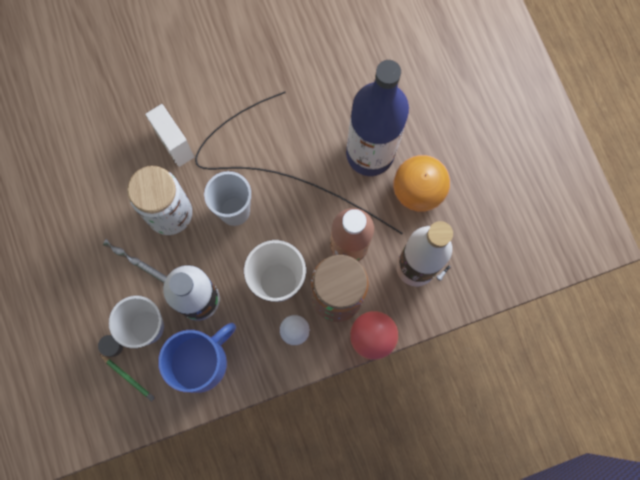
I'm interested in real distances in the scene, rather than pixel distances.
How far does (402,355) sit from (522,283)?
0.71 m

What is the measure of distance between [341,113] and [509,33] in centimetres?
30.5

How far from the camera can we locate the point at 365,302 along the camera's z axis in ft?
3.79

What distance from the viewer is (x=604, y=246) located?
117.4cm

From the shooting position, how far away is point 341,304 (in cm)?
100.1

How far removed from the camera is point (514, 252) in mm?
1171

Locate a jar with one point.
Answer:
[338, 288]

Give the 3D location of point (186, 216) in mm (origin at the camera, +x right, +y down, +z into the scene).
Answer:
(-197, -35, 1141)

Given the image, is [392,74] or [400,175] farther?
[400,175]

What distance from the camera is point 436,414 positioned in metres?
1.80

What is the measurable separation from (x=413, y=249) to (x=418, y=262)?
0.02 meters

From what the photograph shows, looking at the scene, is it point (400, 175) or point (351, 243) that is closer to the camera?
point (351, 243)

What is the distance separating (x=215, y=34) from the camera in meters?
1.24

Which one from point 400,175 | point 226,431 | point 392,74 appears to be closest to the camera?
point 392,74

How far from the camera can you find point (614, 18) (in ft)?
6.61

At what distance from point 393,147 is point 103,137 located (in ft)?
1.50

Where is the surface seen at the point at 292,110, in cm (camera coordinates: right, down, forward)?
(-4.3, -20.4, 121.6)

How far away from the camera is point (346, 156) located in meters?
1.20
